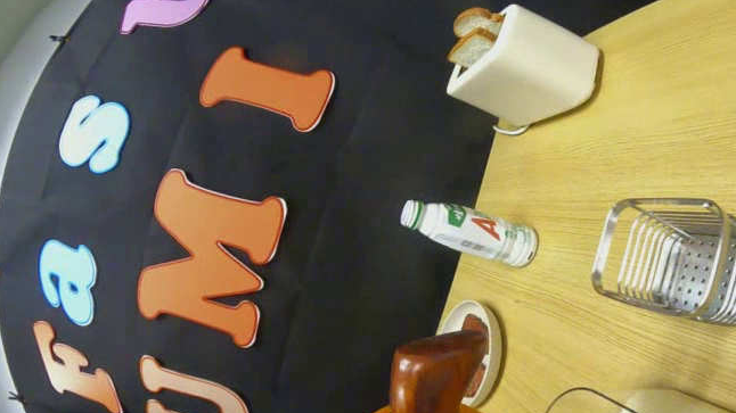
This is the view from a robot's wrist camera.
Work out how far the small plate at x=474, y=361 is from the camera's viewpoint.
roughly 0.097 m
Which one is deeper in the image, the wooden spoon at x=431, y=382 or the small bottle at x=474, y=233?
the small bottle
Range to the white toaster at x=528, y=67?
roughly 0.375 m
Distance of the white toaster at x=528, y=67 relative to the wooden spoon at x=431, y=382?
roughly 0.410 m
